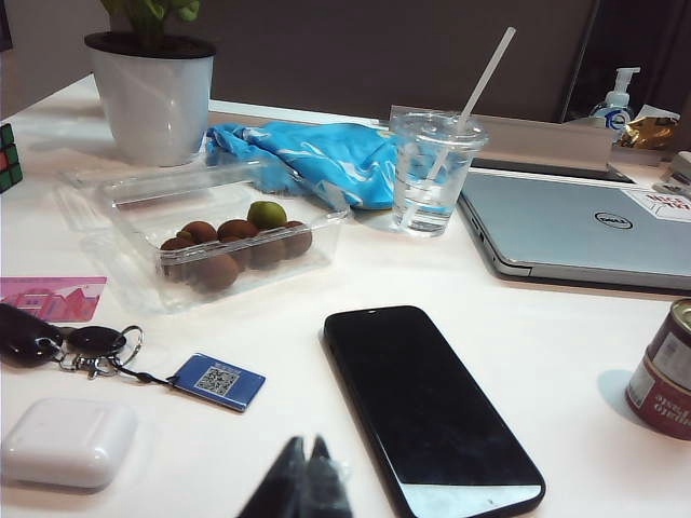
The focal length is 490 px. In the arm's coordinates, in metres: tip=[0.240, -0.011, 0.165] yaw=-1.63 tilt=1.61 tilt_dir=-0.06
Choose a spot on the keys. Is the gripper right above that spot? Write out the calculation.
Keys: pixel (97, 341)
Where the gripper would land: below the image
Offset right in the image ≈ -0.137 m
Offset up in the image ≈ 0.177 m
Image right, in the arm's axes = (cos(yaw), sin(yaw)) = (cos(-1.63), sin(-1.63)) = (-0.059, -0.998)
Image up, in the arm's axes = (-sin(yaw), cos(yaw)) = (0.998, -0.059)
Move = offset right × image right + offset up × image up = -0.137 × (-0.059, -0.998) + 0.177 × (0.998, -0.059) = (0.185, 0.126) m
Target = tip + move = (0.240, -0.011) + (0.185, 0.126) = (0.425, 0.115) m
Length of the move = √(0.185² + 0.126²) = 0.224 m
Lined up (within 0.02 m)? 0.224 ≥ 0.02, so no
